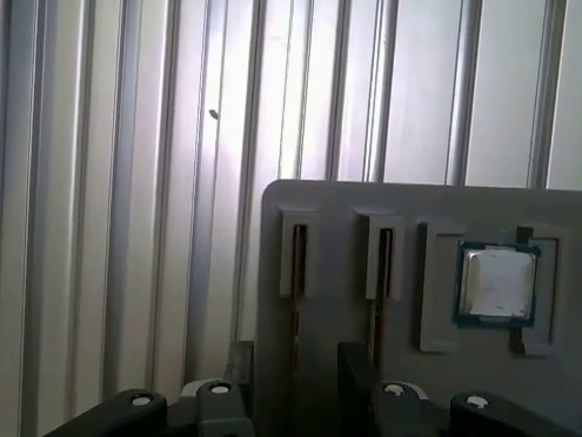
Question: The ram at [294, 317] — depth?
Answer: 21.1 cm

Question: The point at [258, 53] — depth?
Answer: 21.7 cm

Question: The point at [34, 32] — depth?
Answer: 21.1 cm

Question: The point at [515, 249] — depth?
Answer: 20.9 cm

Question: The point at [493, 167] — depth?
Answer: 22.4 cm

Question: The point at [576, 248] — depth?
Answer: 21.9 cm

